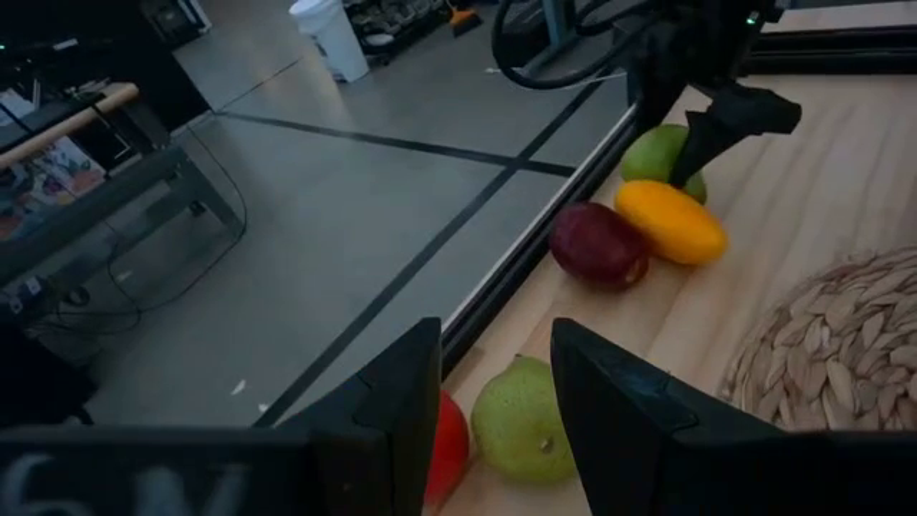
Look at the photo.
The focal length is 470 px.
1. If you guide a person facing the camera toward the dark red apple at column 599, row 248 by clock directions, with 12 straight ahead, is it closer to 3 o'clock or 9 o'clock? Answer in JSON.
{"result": "9 o'clock"}
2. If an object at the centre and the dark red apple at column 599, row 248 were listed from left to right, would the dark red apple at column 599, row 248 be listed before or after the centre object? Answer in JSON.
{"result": "after"}
